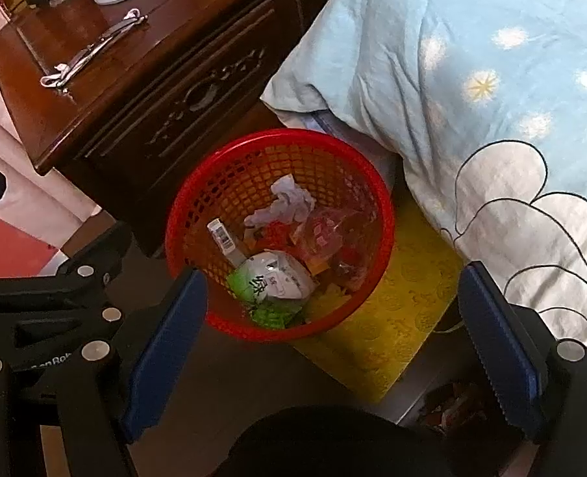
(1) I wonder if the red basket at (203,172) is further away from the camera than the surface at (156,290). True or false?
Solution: False
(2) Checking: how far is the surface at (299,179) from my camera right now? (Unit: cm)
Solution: 45.2 cm
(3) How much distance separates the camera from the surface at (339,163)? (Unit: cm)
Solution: 39.9 cm
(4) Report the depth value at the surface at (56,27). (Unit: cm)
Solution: 44.4 cm
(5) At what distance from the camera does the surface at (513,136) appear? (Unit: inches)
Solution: 6.5 in
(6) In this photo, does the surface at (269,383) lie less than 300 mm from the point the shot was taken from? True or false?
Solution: False
